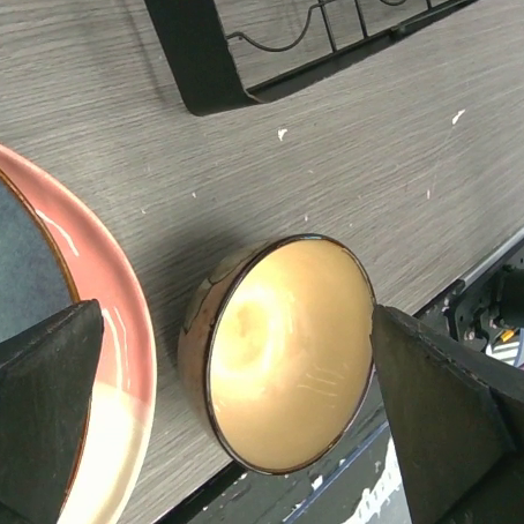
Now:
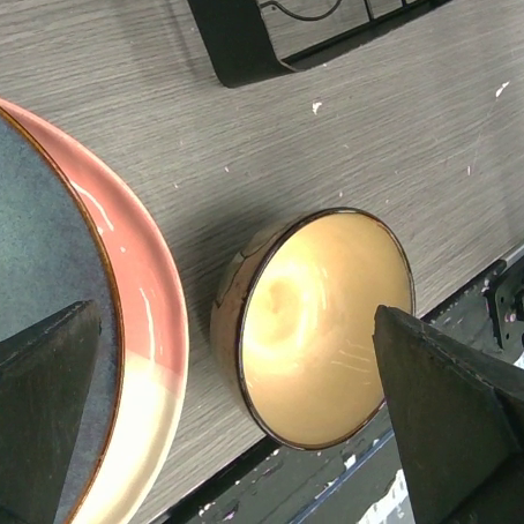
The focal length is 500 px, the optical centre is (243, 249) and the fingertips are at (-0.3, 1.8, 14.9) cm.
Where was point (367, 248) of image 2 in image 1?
[332, 273]
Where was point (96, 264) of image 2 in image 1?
[63, 296]
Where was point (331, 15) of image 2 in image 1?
[296, 46]
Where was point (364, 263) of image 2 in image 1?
[329, 287]
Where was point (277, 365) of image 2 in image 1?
[244, 389]
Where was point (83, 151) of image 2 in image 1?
[49, 180]
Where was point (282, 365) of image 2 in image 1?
[249, 389]
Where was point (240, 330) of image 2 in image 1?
[207, 355]
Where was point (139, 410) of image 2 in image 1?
[105, 439]
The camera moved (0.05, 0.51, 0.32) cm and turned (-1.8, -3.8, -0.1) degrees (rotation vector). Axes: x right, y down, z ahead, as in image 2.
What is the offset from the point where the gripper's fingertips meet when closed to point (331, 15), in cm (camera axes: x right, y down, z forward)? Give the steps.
Same point in image 1: (296, 46)
Lens distortion: small
Corrected for the turn = (296, 46) rotated by (1.8, 3.8, 0.1) degrees = (331, 26)
Disparity in y = 26 - 15 = 11 px
Pixels from centre = 26 - 249 = -223 px
Depth = (focal length * move down - pixels from centre * move ahead) / disparity = (500 * 0.51 - (-223) * 0.32) / 11 = (255 - (-71.36)) / 11 = 326.36 / 11 = 29.7 cm
Right of the camera ≈ 5.3 cm
Down from the camera ≈ -14.0 cm
From the fingertips = (right, down, depth) - fingertips = (5.3, -14.0, 29.7) - (-0.3, 1.8, 14.9) = (5.6, -15.8, 14.8) cm
Between the fingers? no
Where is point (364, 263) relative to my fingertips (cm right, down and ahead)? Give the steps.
Same point in image 1: (329, 287)
Lens distortion: small
Corrected for the turn = (329, 287) rotated by (1.8, 3.8, 0.1) degrees = (363, 272)
Disparity in y = 272 - 263 = 9 px, too small to triangulate
Estimated depth ≈ 29.9 cm
Right of the camera = (x - centre x) * depth / focal length = (364 - 243) * 29.9 / 500 = 7.2 cm
Down from the camera = (y - centre y) * depth / focal length = (263 - 249) * 29.9 / 500 = 0.8 cm
From the fingertips = (right, down, depth) - fingertips = (7.2, 0.8, 29.9) - (-0.3, 1.8, 14.9) = (7.5, -1.0, 15.0) cm
Between the fingers? no
